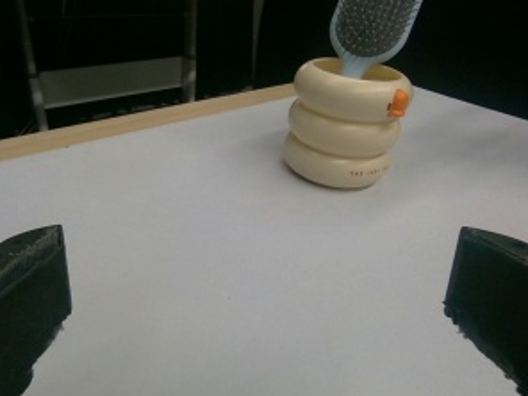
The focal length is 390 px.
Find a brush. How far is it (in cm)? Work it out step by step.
Position in the image: (371, 22)
Edges: (330, 39), (405, 39)
Size in the image = 405 − 330 = 75 px
Physical size ≈ 6.3 cm
Depth = focal length × physical size / size in the image = 390 × 6.3 / 75 = 32.8 cm
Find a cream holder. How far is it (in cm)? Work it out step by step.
Position in the image: (346, 111)
Edges: (290, 116), (398, 132)
Size in the image = √((398 − 290)² + (132 − 116)²) = 109 px
Physical size ≈ 9.4 cm
Depth = focal length × physical size / size in the image = 390 × 9.4 / 109 = 33.6 cm
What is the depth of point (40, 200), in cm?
30.7
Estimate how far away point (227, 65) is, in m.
2.17
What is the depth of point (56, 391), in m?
0.18
